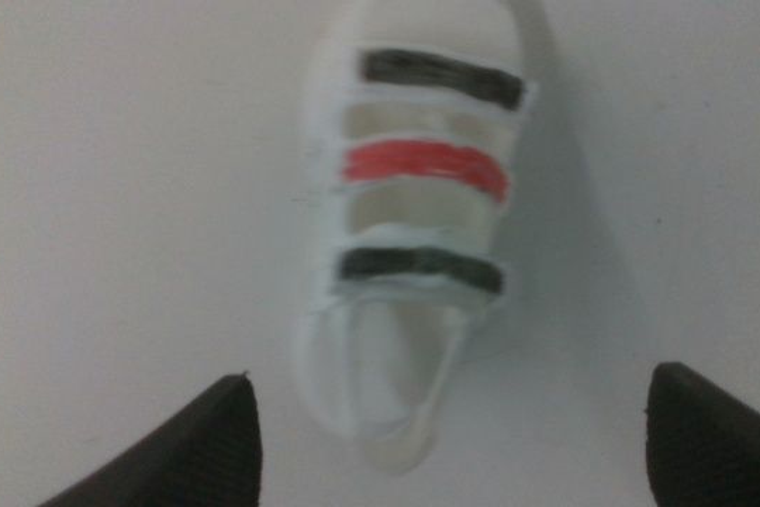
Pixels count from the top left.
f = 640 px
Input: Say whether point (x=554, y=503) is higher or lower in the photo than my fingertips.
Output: lower
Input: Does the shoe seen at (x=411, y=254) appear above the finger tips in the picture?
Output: yep
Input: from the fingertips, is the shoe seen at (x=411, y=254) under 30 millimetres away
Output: nope
